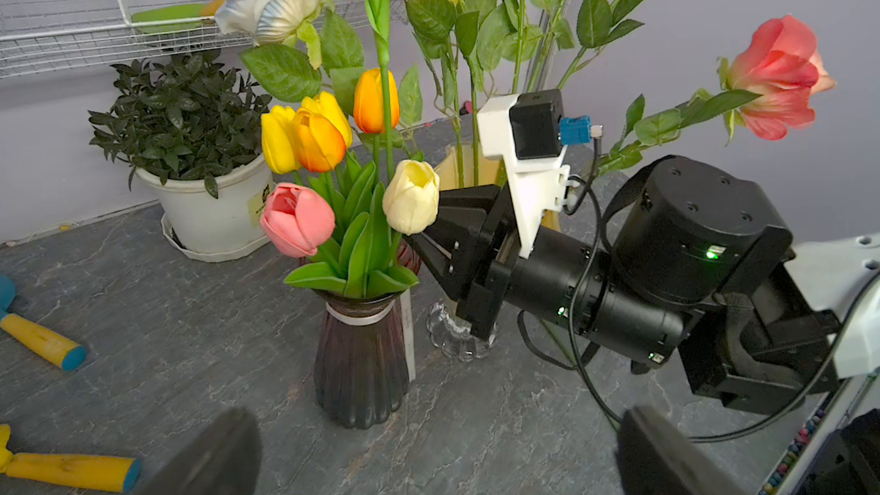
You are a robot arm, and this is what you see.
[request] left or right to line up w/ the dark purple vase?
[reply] left
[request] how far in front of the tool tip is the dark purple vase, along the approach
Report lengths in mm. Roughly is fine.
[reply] 214
